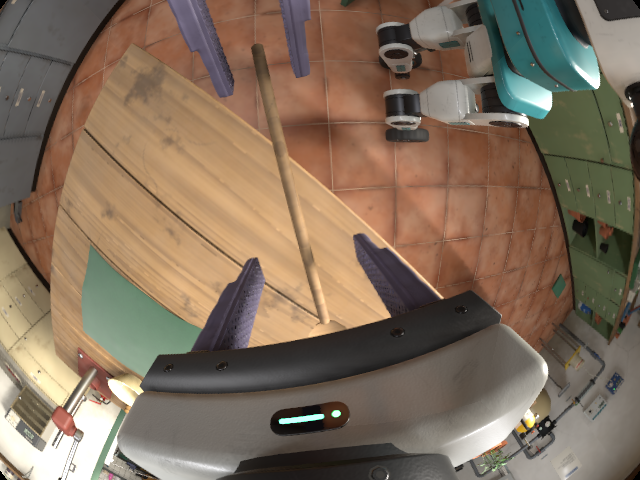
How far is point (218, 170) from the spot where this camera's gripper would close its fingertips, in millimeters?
158

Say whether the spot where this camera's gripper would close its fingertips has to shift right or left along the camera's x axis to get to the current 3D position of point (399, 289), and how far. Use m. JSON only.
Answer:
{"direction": "right", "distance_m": 0.049}

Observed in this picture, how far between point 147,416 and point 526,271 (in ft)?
7.718

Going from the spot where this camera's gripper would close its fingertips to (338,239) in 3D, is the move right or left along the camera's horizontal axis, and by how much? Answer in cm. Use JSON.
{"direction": "right", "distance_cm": 3.4}

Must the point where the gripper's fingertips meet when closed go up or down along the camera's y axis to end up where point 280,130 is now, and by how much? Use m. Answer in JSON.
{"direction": "up", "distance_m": 0.099}

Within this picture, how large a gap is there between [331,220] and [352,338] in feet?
0.751

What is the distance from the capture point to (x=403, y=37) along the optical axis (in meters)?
0.524

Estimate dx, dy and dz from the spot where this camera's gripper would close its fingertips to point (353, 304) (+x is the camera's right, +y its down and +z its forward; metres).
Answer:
(0.060, 0.078, 0.130)

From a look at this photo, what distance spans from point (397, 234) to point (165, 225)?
1.177 meters

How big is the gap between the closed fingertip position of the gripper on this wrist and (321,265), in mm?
106

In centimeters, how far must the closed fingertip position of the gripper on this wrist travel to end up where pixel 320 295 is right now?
3.7

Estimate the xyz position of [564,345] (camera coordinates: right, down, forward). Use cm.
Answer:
(339.6, 146.5, 179.0)

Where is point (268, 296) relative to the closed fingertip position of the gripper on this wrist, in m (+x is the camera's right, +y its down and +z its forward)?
(-0.061, 0.063, 0.113)

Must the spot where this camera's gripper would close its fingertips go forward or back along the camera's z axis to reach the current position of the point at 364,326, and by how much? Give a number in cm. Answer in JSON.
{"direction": "back", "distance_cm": 13.3}

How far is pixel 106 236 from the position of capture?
0.267 meters

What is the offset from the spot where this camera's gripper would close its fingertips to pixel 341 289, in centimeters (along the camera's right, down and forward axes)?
(4.1, 5.3, 11.9)

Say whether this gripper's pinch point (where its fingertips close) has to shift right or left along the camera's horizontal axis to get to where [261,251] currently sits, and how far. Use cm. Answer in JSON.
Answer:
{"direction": "left", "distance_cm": 6.4}

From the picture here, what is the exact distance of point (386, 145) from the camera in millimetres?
1099

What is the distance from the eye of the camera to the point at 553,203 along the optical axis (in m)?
1.311

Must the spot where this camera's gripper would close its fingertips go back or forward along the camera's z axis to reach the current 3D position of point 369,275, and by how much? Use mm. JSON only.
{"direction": "back", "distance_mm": 41}
